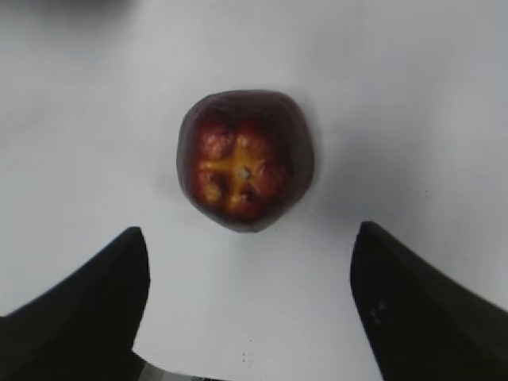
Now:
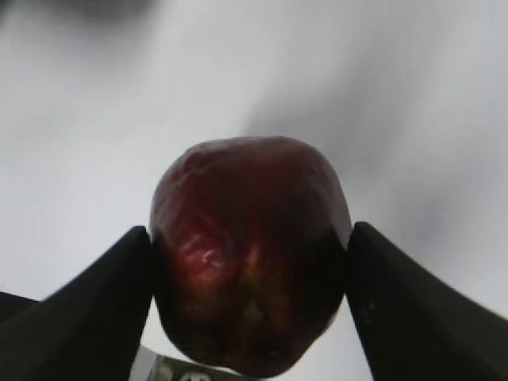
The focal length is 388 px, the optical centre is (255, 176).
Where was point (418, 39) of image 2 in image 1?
out of view
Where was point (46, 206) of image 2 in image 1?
[26, 206]
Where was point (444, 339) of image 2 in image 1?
on the gripper
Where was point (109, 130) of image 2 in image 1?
[84, 106]
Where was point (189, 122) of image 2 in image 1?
[166, 83]
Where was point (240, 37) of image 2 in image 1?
out of view
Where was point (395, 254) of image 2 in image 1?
on the gripper
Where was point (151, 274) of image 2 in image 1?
on the gripper
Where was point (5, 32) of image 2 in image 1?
out of view
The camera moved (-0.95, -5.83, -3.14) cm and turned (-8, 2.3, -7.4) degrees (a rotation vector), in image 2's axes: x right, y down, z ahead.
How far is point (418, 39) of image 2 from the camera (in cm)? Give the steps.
In image 1: out of view, so can't triangulate
Depth ≈ 21.9 cm
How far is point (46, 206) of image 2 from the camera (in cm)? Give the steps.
In image 1: (26, 206)
Lens distortion: small
Corrected for the turn = (26, 206) rotated by (8, -2.3, 7.4) degrees = (5, 120)
Disparity in y = 120 - 206 = -86 px
Pixels from centre = 120 - 176 = -56 px
Depth = (focal length × move down - pixels from centre × move ahead) / disparity = (388 × (-5.83) - (-56) × (-3.14)) / (-86) = (-2262.04 - 175.84) / (-86) = -2437.88 / (-86) = 28.3 cm
